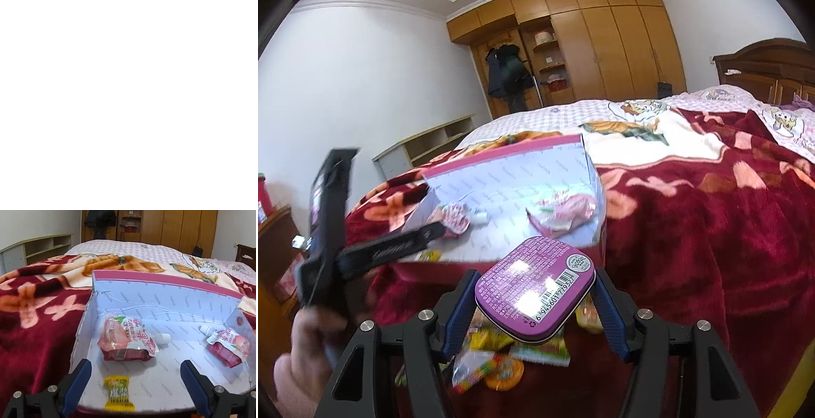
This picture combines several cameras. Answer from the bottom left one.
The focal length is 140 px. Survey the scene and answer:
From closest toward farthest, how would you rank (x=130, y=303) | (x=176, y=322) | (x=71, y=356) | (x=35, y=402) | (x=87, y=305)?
(x=35, y=402) < (x=71, y=356) < (x=87, y=305) < (x=130, y=303) < (x=176, y=322)

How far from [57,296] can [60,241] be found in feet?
5.841

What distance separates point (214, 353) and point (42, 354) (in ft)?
0.858

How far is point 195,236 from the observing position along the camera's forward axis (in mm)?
2257

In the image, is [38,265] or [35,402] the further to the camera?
[38,265]

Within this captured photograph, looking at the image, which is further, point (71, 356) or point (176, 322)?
point (176, 322)

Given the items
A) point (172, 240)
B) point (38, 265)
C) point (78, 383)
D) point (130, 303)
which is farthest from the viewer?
point (172, 240)

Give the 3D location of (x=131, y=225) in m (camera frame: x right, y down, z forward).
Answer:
(0.056, -1.938, 2.517)

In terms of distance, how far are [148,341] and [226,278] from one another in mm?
698

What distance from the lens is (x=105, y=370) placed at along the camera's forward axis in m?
0.164

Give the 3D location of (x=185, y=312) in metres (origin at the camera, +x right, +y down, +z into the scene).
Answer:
(0.105, -0.004, 0.234)

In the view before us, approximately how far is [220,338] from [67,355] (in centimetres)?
22.7

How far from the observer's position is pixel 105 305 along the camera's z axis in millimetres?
223

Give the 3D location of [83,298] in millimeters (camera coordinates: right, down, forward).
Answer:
(-97, -34, 285)

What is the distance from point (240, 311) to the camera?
0.200m

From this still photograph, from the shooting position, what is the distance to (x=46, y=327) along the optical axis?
200 mm

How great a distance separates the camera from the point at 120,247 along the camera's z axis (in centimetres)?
83.1

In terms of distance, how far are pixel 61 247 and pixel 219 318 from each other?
2.037 metres

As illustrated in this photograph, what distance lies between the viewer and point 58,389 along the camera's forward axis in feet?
0.218

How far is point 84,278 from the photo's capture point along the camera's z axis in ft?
1.396

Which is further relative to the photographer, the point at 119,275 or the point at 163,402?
the point at 119,275

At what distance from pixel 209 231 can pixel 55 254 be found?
9.653 ft

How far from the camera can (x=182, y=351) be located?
0.192 meters
